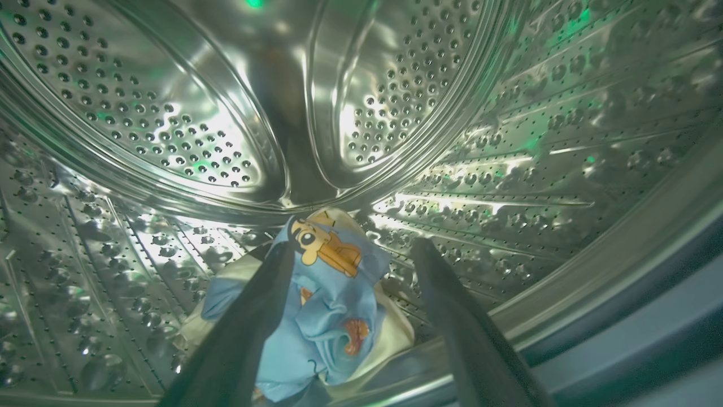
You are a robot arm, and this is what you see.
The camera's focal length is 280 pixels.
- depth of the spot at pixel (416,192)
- About 13.7 inches.
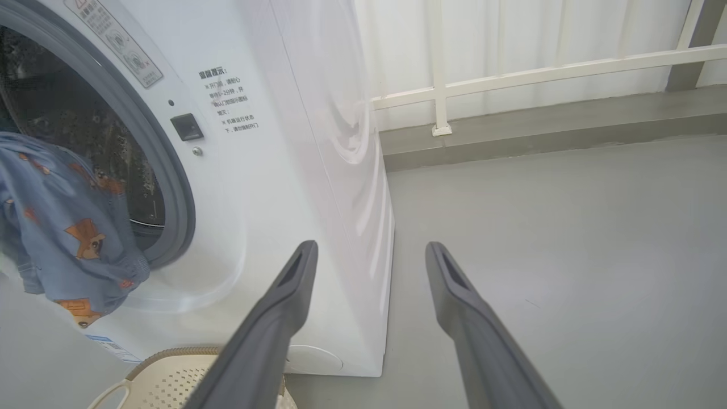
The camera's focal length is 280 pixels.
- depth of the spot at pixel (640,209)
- About 26.8 inches.
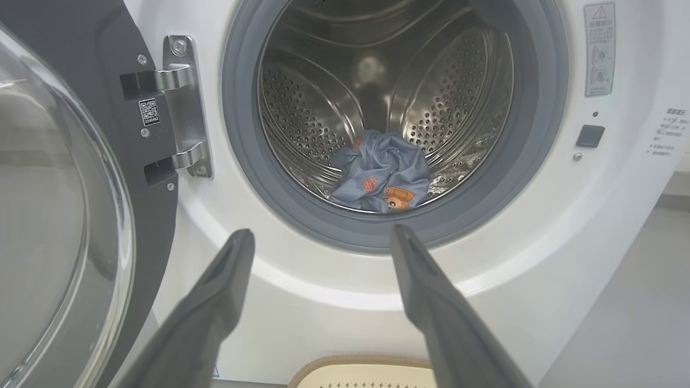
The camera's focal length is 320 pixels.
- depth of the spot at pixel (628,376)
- About 23.9 inches.
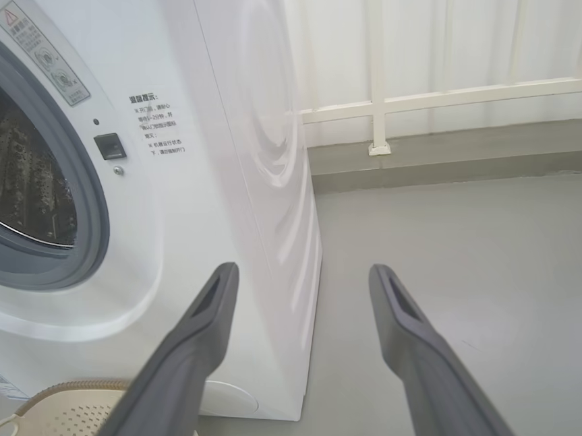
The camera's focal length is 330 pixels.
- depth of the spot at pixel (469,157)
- About 41.9 inches.
